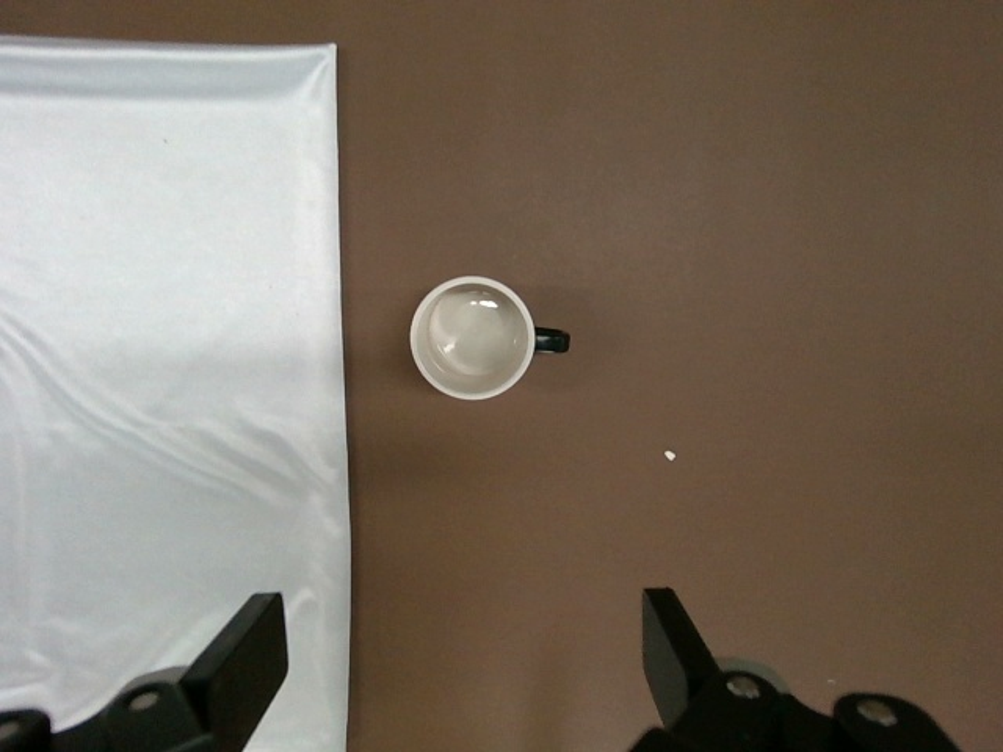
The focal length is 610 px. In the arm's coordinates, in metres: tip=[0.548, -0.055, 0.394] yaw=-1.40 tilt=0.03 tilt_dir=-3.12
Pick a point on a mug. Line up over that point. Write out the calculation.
Mug: pixel (475, 337)
Where the gripper would land: (489, 397)
Offset right in the picture: about -0.013 m
Offset up in the picture: about 0.040 m
Picture right, in the arm's axes = (cos(yaw), sin(yaw)) = (cos(-1.40), sin(-1.40)) = (0.170, -0.985)
Picture up, in the arm's axes = (-sin(yaw), cos(yaw)) = (0.985, 0.170)
Move = offset right * picture right + offset up * picture up = -0.013 * (0.170, -0.985) + 0.040 * (0.985, 0.170) = (0.037, 0.020) m
Target = tip + move = (0.548, -0.055) + (0.037, 0.020) = (0.585, -0.035) m
Length of the move = sqrt(0.037^2 + 0.020^2) = 0.042 m
Lined up before the move (within 0.02 m)? 0.042 >= 0.02, so no
